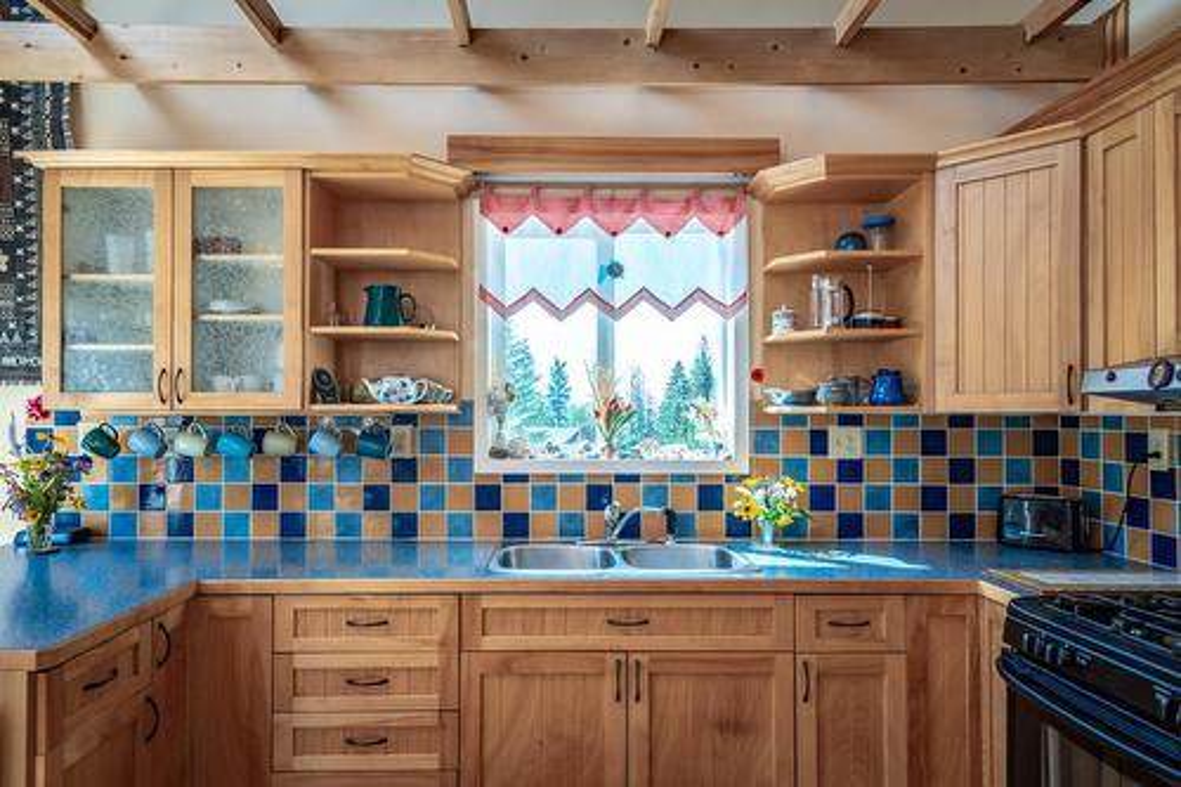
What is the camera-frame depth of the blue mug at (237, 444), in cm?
239.8
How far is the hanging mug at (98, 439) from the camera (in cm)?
238.1
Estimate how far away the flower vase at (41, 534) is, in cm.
227.3
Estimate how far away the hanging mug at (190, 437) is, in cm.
240.2
